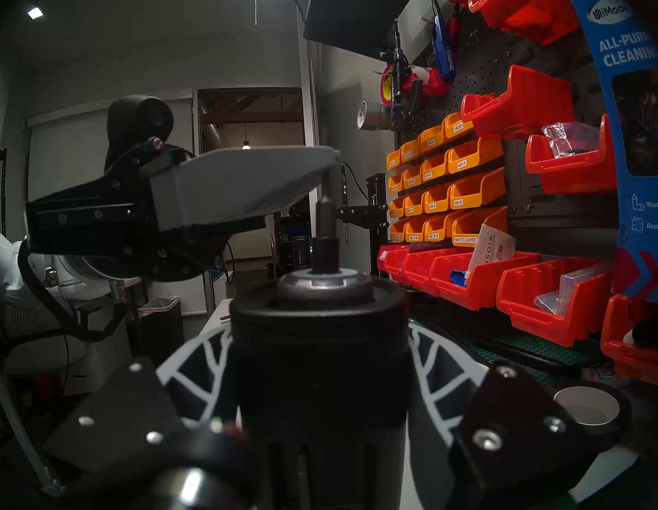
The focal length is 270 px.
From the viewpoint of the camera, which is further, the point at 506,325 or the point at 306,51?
the point at 306,51

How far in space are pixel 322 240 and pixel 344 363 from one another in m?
0.043

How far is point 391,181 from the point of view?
832 mm

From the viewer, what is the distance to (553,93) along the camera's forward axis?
12.40 inches

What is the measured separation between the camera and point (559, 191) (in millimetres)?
270

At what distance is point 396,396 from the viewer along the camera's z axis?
0.086 meters

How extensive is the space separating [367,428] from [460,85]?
74.5 cm

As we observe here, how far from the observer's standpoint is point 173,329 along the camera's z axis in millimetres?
2017

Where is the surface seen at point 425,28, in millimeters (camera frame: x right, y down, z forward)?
(327, -751, 767)

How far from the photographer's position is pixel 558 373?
318 millimetres

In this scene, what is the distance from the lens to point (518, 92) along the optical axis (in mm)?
295

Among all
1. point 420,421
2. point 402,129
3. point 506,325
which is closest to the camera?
point 420,421

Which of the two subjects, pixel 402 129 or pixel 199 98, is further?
pixel 199 98

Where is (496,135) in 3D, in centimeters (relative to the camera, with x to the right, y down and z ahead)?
(25.1, -17.7, 36.9)

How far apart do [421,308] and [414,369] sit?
0.606 m

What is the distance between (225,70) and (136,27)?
3.118 ft

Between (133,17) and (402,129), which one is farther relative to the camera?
(133,17)

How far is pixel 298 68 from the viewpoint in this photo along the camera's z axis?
7.589 feet

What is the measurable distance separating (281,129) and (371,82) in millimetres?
4151

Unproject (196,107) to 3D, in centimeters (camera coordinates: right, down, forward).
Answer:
(-116.2, -129.5, 214.1)

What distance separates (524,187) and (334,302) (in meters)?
0.542

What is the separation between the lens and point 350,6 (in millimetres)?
692

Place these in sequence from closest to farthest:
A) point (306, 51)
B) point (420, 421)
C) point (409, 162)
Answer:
point (420, 421), point (409, 162), point (306, 51)
